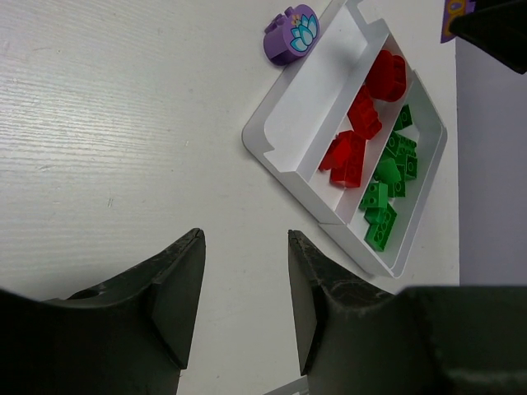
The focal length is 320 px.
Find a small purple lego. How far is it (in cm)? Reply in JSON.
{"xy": [293, 32], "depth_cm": 32.8}
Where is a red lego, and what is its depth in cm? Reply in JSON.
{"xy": [363, 115], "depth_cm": 41.0}
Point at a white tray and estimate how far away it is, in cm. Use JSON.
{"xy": [290, 132], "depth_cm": 36.1}
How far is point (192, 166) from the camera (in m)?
0.293
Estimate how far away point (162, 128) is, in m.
0.276
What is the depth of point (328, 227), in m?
0.382
